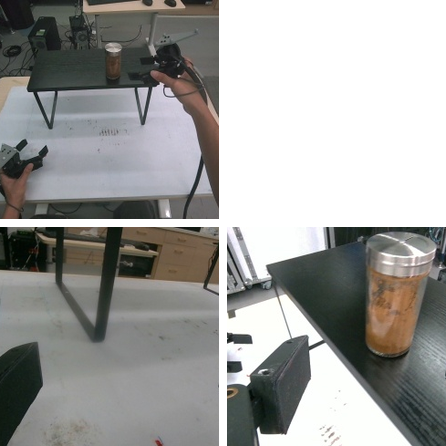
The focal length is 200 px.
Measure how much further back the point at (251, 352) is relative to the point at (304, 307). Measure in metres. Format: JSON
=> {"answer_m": 0.254}
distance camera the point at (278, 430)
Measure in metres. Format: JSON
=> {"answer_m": 0.073}
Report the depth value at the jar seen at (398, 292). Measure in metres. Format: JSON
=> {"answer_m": 0.138}
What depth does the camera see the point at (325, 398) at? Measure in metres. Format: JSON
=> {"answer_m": 0.401}
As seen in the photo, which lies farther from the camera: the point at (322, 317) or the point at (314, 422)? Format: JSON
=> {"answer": "point at (314, 422)"}
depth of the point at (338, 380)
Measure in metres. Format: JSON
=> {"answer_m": 0.430}
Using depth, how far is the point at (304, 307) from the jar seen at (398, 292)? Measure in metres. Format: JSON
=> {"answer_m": 0.149}
